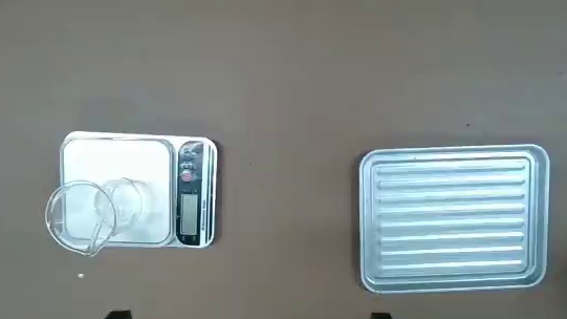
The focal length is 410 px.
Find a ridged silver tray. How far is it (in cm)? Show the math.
Location: (454, 217)
Edges: (360, 221), (548, 216)
Size in pixels = √((548 - 360)² + (221 - 216)²) = 188 px
Actual size ≈ 25.6 cm
Depth = focal length · actual size / size in pixels = 410 · 25.6 / 188 = 55.8 cm
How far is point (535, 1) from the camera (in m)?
0.533
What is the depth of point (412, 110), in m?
0.548
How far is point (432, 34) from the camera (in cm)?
53.8
